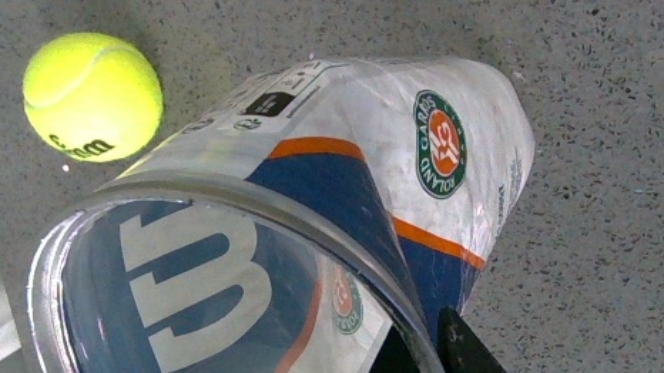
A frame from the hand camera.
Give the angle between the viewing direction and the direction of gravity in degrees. 31
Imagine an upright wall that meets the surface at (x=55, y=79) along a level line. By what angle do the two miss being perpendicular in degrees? 26
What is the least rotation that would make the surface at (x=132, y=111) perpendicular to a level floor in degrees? 16
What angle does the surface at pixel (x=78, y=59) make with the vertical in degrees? 42
